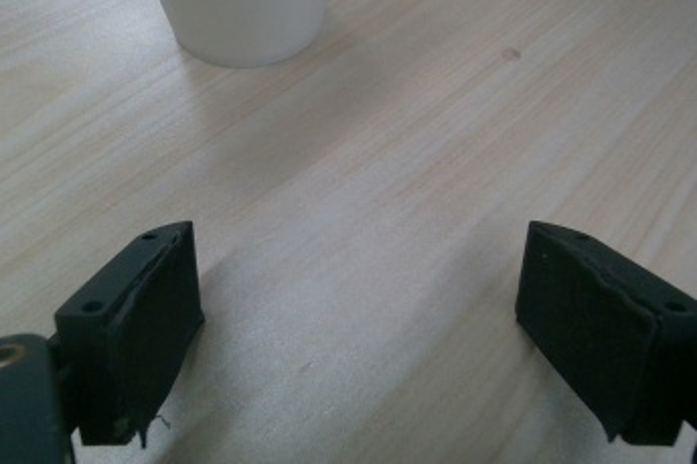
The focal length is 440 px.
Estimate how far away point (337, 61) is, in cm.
14.9
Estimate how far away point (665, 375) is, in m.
0.06
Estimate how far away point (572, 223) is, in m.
0.12
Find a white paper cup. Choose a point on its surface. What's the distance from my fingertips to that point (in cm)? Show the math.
Where the fingertips would meet: pixel (353, 250), depth ≈ 11.4 cm
White paper cup: pixel (242, 17), depth ≈ 12.8 cm
Forward = object depth - fingertip depth = 12.8 - 11.4 = 1.4 cm
Right of the fingertips ≈ -3.1 cm
Down from the fingertips ≈ -6.7 cm
Distance = √(forward² + right² + down²) = √(1.4² + (-3.1)² + (-6.7)²) = 7.5 cm
